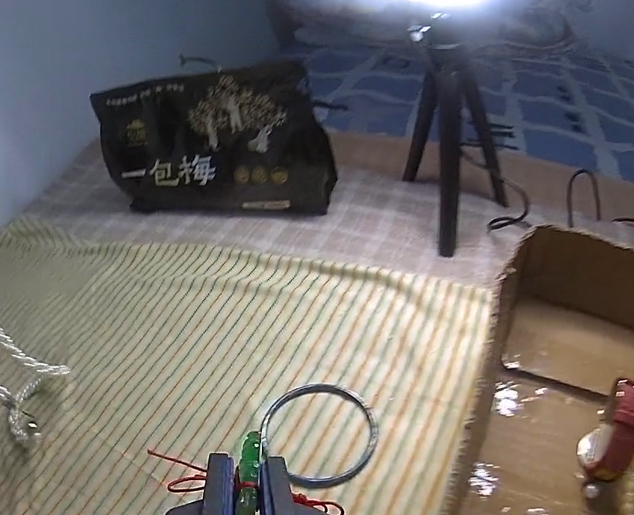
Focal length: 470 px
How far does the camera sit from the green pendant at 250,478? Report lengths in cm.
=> Depth: 11.1 cm.
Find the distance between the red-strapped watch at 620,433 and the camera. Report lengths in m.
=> Approximately 0.187 m.
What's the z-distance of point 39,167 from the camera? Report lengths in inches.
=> Point 39,167 sits about 23.1 in away.
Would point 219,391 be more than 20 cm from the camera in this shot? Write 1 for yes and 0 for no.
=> 1
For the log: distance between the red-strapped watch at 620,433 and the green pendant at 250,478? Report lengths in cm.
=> My estimate is 19.2 cm.
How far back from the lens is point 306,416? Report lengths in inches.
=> 10.8 in.
